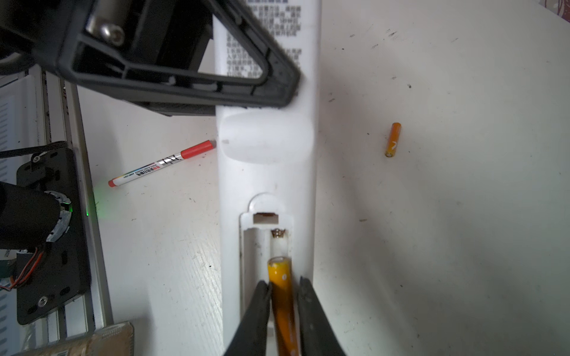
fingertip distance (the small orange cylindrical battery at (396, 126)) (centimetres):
23.5
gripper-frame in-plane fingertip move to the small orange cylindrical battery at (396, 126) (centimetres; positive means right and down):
[14.3, -2.5]
